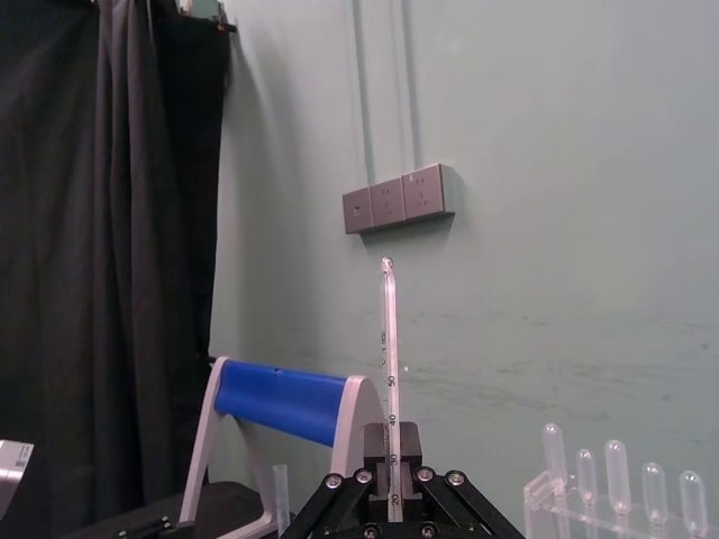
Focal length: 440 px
Q1. Estimate how far pixel (x=82, y=503) lies from pixel (x=188, y=292) in the physical scene. [cm] Number only.
A1. 56.3

Q2. Estimate how far pixel (x=41, y=520) lies from pixel (x=230, y=310) in the physical scene. [cm] Number only.
A2. 69.1

Q3. Estimate how far pixel (x=34, y=121) lies from pixel (x=518, y=121) in the physical scene. [cm] Number only.
A3. 114.9

Q4. Compute the depth of pixel (x=41, y=520) in camera coordinates. [cm] Number only.
A4. 103.1

Q5. Relative to the camera, is pixel (x=82, y=503) nearer than pixel (x=230, y=310)?
A5. Yep

Q6. Pixel (x=188, y=292): less than 190 cm from camera?
A6. Yep

Q7. Give me the depth of pixel (x=501, y=61). [cm] Number only.
A7. 72.0

Q8. Of pixel (x=518, y=121) and pixel (x=34, y=121), which has the smaller depth?
A8. pixel (x=518, y=121)

